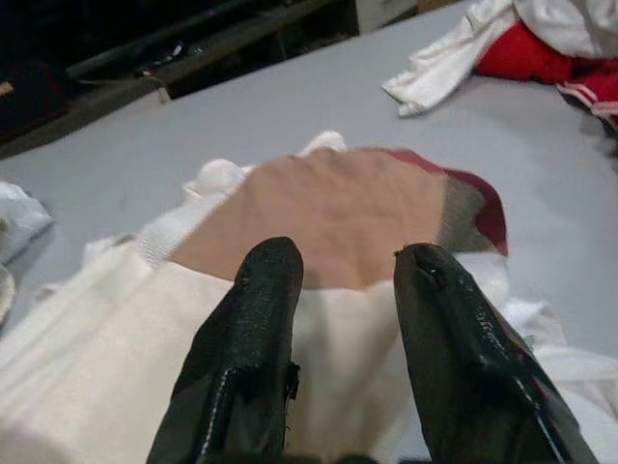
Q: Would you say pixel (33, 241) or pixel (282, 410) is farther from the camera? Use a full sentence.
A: Looking at pixel (33, 241) and pixel (282, 410), the one further back is pixel (33, 241).
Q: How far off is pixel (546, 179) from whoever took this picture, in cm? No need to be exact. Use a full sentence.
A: Pixel (546, 179) sits 25cm from the camera.
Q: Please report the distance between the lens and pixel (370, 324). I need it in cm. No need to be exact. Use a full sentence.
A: The photo places pixel (370, 324) at a depth of 12cm.
